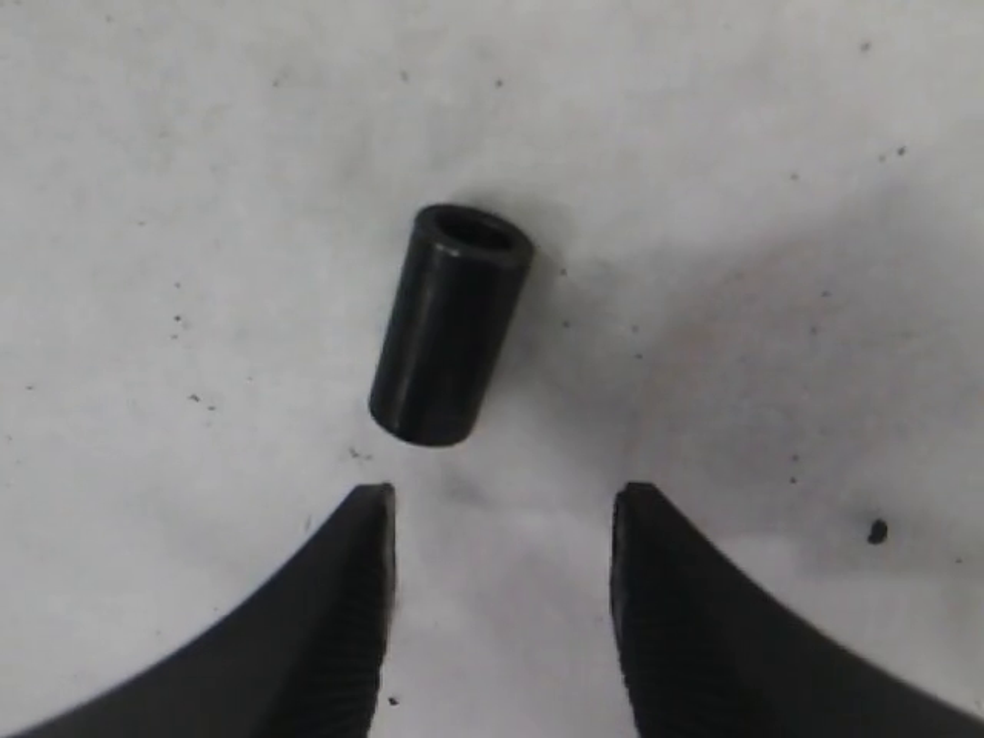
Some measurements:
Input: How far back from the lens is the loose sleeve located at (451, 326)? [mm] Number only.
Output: 111
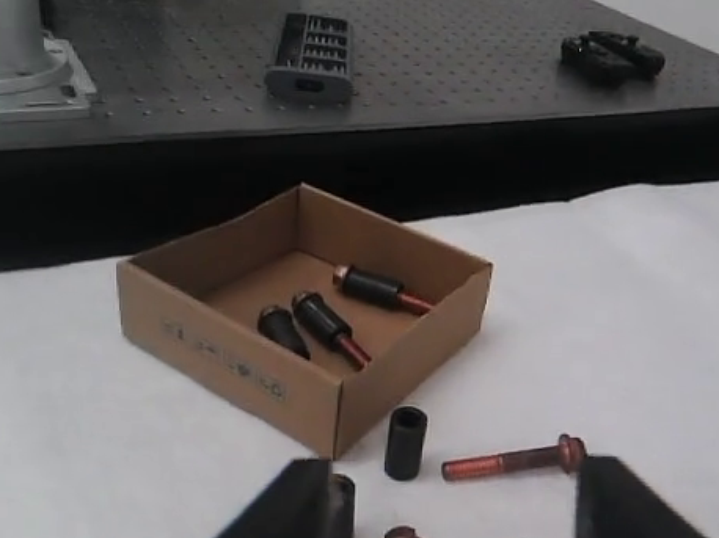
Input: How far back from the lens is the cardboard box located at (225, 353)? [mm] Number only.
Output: 385
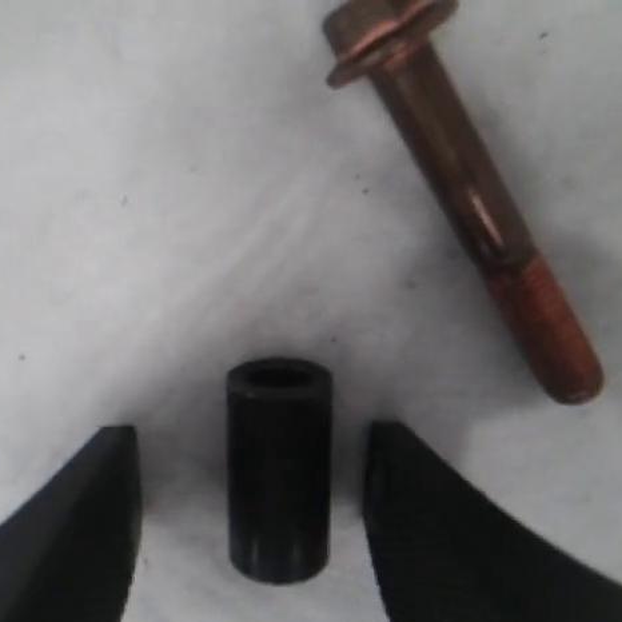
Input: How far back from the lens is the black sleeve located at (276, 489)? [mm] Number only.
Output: 106
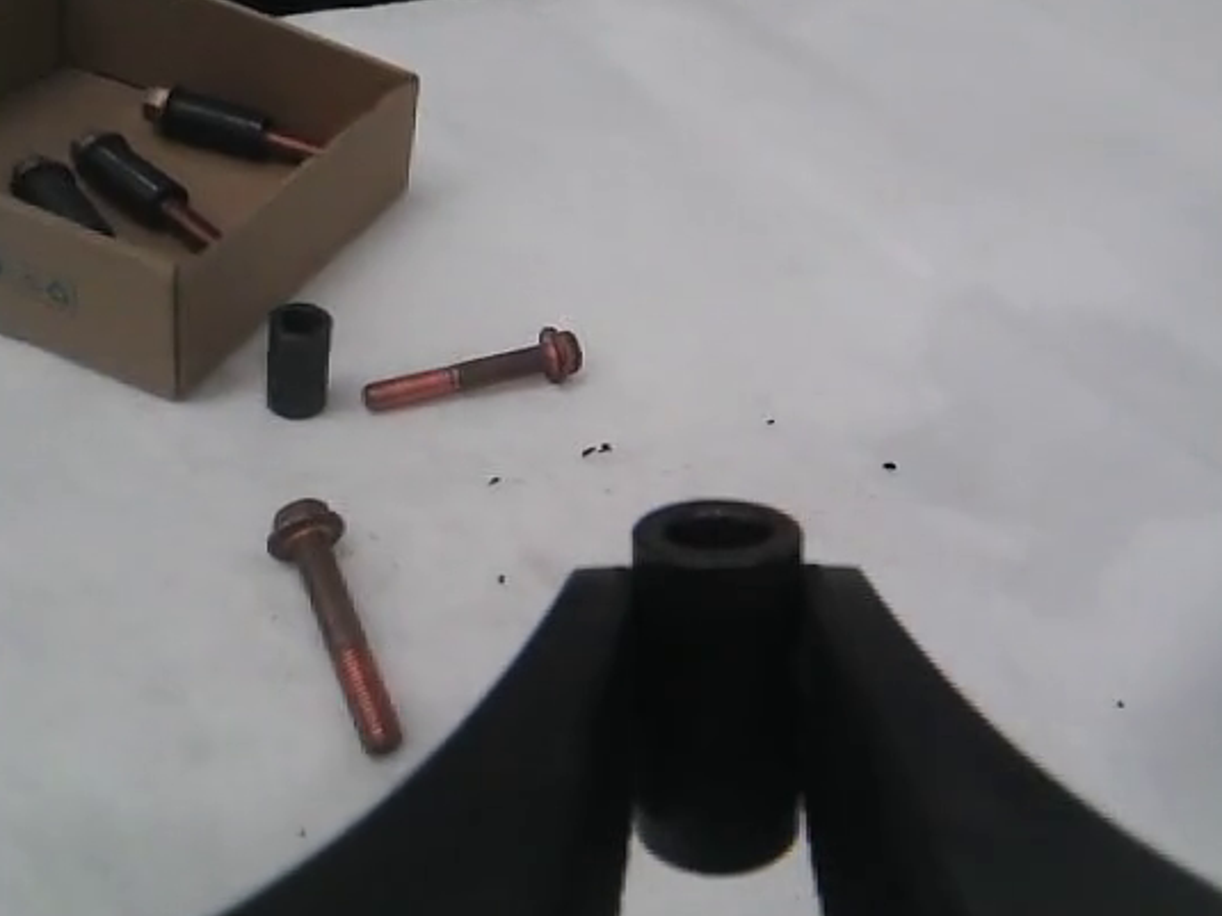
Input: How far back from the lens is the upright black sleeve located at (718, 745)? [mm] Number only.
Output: 104
